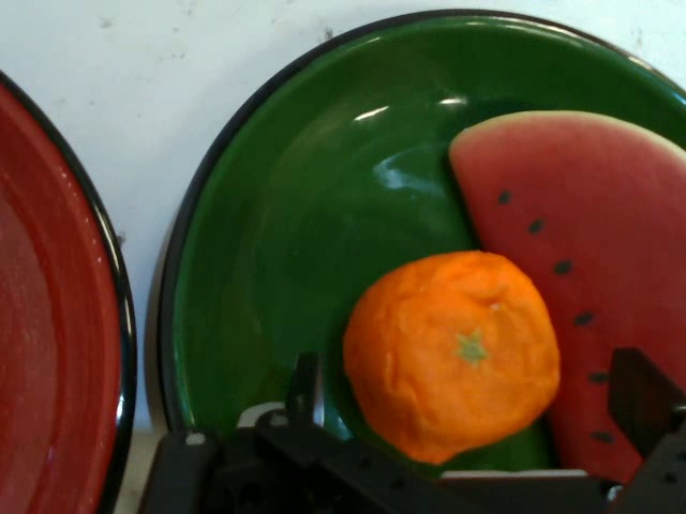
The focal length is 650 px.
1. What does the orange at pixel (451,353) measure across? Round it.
6 centimetres
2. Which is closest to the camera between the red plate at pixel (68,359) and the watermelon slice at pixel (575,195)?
the red plate
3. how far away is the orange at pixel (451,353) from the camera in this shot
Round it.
18 centimetres
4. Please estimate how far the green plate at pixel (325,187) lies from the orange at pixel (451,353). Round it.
8 centimetres
